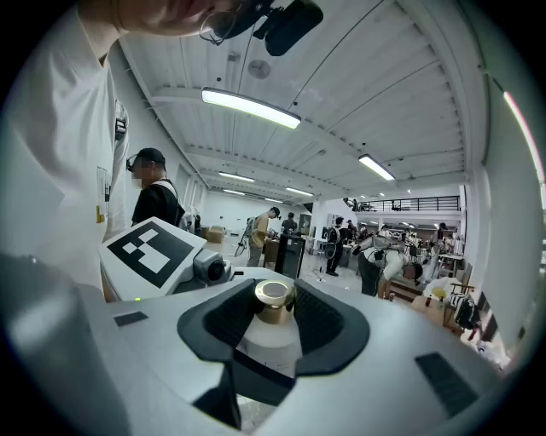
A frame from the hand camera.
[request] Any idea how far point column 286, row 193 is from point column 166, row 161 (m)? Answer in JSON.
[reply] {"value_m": 4.3}
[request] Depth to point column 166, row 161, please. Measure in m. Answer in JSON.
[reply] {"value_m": 2.5}
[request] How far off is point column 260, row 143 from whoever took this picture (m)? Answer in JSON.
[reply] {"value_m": 2.6}
